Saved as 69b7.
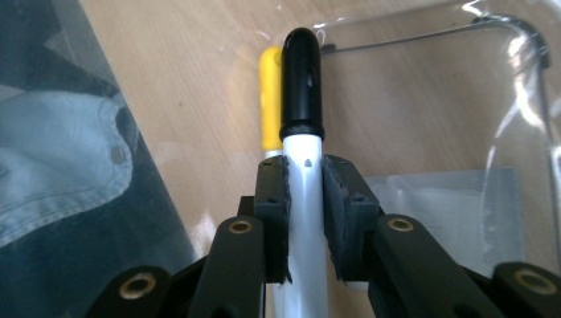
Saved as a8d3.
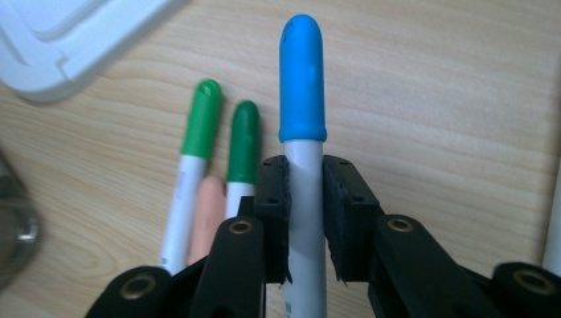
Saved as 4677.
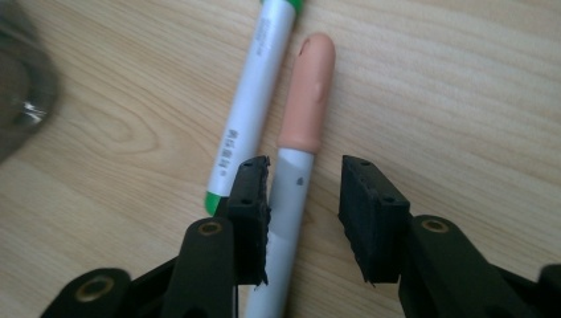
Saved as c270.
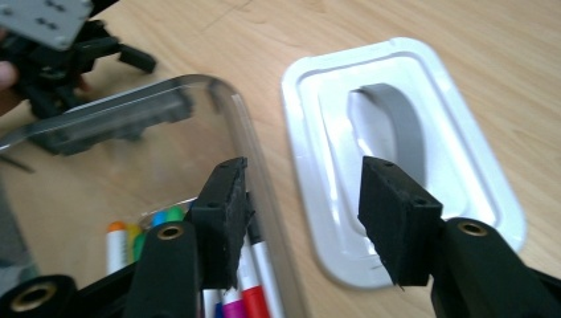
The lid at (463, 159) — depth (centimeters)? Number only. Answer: 25.3
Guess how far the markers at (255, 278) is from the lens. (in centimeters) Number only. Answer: 22.3
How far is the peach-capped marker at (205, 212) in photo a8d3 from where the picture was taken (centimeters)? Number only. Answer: 15.0
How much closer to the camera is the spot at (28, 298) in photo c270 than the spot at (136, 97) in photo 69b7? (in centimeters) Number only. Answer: 11.6
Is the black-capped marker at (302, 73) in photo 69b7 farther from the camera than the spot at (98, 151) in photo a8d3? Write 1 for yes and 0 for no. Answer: 0
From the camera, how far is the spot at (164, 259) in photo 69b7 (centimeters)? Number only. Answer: 16.5
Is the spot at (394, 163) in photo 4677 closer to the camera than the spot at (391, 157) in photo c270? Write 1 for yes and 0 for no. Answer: 1
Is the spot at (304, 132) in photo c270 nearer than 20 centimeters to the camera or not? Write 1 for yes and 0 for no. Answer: 0
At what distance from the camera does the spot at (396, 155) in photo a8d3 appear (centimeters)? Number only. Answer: 15.5
